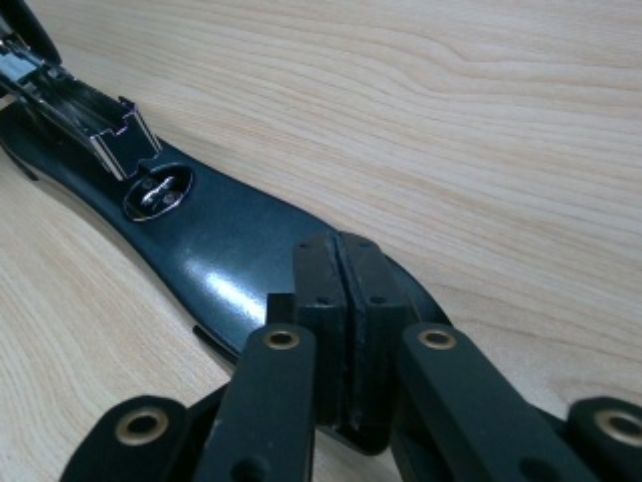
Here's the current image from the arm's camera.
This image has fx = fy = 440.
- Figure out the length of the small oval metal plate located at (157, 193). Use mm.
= 27
